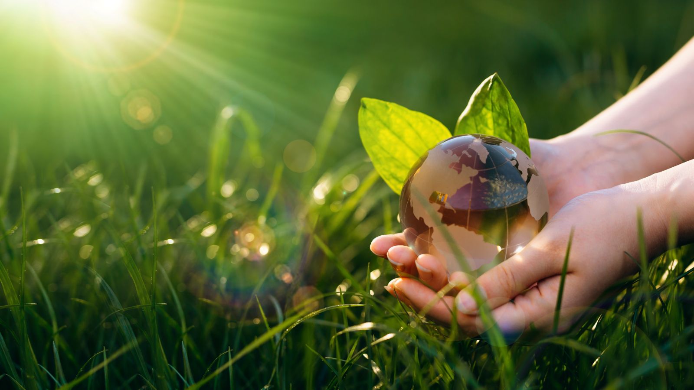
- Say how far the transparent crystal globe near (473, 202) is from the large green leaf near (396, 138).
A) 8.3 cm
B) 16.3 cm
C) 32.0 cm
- A
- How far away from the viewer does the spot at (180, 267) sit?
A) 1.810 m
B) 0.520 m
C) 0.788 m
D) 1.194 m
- B
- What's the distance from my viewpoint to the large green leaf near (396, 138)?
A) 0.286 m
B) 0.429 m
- B
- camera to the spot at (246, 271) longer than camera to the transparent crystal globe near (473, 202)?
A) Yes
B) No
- A
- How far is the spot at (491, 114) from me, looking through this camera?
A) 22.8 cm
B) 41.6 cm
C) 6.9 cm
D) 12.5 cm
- B
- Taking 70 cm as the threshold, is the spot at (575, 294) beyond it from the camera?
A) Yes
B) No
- B
